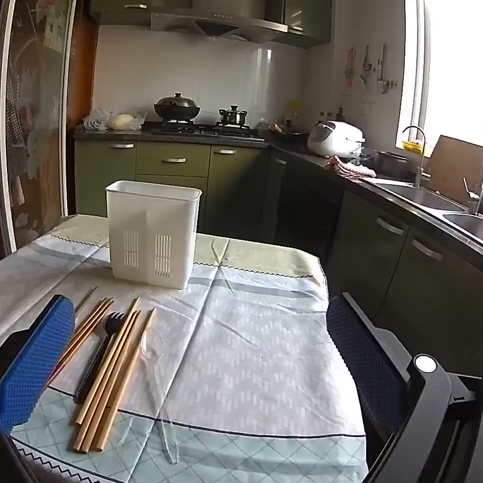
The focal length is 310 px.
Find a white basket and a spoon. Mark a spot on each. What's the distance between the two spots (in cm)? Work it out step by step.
White basket: at (153, 219), depth ≈ 46.1 cm
Spoon: at (114, 321), depth ≈ 39.9 cm
Gap in the image plane ≈ 14.8 cm
Depth gap = 46.1 − 39.9 = 6.2 cm
Straight-line distance = √(gap in the image plane² + depth gap²) = √(14.8² + 6.2²) = 16.0 cm
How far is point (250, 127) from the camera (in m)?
2.46
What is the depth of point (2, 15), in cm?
70.2
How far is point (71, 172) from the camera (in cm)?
195.5
